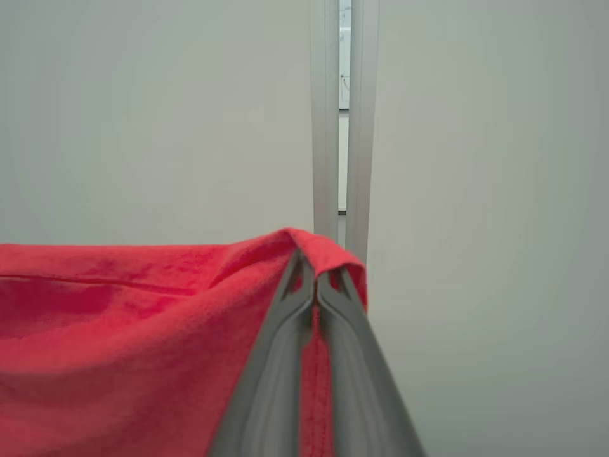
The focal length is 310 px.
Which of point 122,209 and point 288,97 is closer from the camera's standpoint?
point 288,97

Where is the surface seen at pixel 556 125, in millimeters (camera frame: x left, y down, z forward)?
(-320, -130, 388)

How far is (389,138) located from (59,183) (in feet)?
1.779

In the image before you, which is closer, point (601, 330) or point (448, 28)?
point (448, 28)

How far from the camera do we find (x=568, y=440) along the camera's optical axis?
0.523 m

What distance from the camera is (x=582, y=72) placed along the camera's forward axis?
0.366 meters

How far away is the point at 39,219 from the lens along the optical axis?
541 millimetres

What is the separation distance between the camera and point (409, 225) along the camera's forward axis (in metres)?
0.455

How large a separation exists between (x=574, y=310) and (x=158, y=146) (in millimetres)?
677

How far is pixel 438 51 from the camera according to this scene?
38.7 centimetres

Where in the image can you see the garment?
(57, 331)

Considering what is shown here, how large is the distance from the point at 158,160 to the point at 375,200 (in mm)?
340

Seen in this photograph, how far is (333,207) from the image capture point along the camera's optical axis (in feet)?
1.524

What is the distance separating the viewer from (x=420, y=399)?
0.540 meters

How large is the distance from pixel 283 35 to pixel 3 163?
53.2cm

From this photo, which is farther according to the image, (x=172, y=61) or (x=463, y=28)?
(x=172, y=61)

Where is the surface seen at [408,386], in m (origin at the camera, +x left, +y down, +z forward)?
(-0.179, 0.272, 0.536)

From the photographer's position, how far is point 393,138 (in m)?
0.425

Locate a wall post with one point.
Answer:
(326,127)
